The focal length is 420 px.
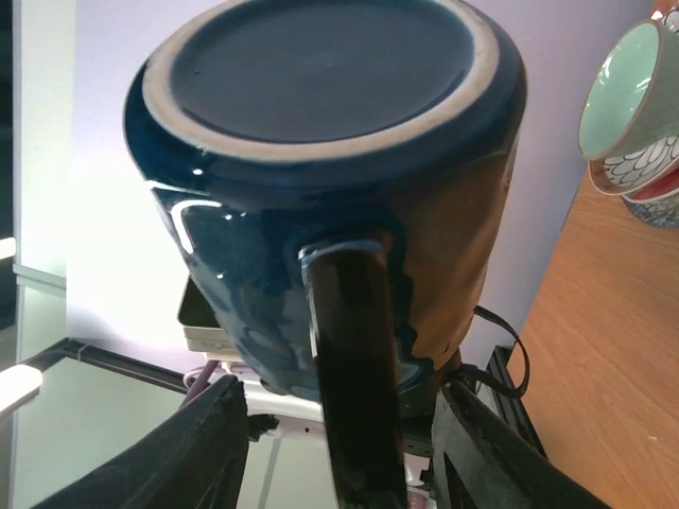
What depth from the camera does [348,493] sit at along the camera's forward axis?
3.04 inches

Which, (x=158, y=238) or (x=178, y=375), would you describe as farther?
(x=178, y=375)

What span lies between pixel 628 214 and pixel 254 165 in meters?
0.542

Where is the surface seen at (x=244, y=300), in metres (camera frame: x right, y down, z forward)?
(-0.020, 0.010, 0.087)

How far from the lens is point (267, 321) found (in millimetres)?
90

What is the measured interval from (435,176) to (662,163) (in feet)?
1.367

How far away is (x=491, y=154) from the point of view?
0.234ft

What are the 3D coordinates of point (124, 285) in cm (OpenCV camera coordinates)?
(-46.0, 7.1, 88.5)

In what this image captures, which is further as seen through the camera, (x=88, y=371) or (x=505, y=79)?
(x=88, y=371)

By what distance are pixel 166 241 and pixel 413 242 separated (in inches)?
33.15

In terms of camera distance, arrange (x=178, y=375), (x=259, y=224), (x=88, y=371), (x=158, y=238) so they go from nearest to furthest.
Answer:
1. (x=259, y=224)
2. (x=158, y=238)
3. (x=178, y=375)
4. (x=88, y=371)

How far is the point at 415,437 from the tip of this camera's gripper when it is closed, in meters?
0.214

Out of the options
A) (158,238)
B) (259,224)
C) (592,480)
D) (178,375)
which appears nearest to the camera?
(259,224)

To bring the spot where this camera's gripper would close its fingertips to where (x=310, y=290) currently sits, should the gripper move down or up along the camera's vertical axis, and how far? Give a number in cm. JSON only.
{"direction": "up", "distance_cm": 2.6}

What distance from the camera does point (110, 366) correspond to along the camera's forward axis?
2.968ft

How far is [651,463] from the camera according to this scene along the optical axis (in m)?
0.348

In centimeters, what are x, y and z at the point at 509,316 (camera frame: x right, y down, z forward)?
(32.1, 12.0, 77.8)

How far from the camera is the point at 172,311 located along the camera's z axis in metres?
0.883

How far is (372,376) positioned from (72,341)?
1077 mm

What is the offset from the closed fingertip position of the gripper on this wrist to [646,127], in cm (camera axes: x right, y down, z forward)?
(25.2, -13.6, 24.3)

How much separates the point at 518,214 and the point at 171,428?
2.455 ft

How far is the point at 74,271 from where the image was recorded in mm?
899

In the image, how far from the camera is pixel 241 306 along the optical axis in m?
0.089

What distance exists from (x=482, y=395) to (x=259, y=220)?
82.0 centimetres

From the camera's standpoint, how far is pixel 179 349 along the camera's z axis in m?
0.908

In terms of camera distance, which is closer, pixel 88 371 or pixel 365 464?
pixel 365 464

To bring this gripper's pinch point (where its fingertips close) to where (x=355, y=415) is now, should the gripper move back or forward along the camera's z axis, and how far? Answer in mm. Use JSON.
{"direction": "back", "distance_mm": 23}
